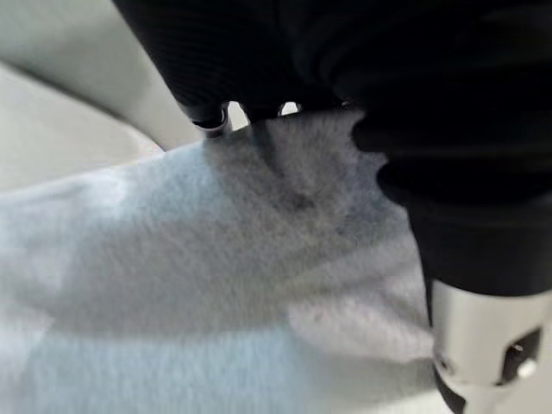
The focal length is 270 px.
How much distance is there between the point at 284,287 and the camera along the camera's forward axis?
114 mm

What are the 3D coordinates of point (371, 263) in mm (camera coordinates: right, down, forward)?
(38, 17, 115)

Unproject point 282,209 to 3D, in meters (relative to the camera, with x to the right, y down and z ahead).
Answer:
(0.000, -0.006, 0.125)

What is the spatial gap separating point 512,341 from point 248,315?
8.4cm

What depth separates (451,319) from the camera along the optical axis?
0.232 feet

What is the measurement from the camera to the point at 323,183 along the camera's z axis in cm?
12.4

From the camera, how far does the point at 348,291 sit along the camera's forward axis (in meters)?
0.112

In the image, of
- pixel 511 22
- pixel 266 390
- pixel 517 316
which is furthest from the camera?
pixel 266 390

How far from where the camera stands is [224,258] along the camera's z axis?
0.392ft

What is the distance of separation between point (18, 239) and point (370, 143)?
16.1 centimetres

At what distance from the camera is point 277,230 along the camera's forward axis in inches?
4.82

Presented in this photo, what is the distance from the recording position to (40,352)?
0.345ft

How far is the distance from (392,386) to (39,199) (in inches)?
7.05

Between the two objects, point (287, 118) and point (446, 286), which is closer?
point (446, 286)

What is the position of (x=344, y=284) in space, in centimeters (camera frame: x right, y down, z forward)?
(2.6, 2.6, 11.3)

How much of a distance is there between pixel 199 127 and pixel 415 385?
0.422 feet

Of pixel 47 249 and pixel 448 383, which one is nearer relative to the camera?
pixel 448 383

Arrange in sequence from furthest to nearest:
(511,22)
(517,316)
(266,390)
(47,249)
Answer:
(47,249) → (266,390) → (517,316) → (511,22)

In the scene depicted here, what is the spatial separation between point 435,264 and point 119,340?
116mm

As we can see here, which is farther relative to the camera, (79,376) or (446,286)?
(79,376)

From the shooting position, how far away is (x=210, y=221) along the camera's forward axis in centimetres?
12.5

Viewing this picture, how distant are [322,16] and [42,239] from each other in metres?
0.151

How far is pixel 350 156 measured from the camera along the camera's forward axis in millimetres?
125
